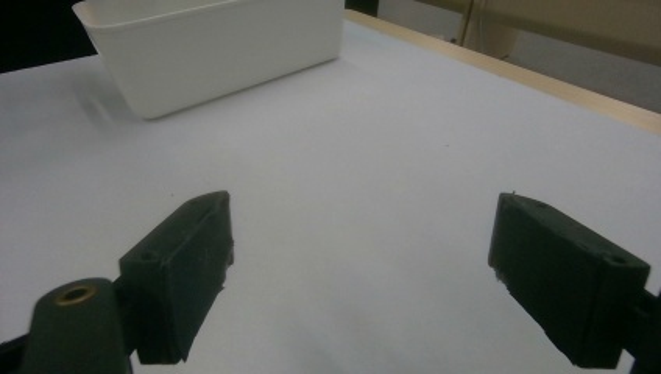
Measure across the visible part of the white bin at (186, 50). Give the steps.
Actual size ≈ 23.9 cm
Edges: (103, 59), (328, 59)
Size in pixels = 328 − 103 = 225 px
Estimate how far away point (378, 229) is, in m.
0.241
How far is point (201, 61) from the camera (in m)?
0.336
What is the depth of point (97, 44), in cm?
29.2
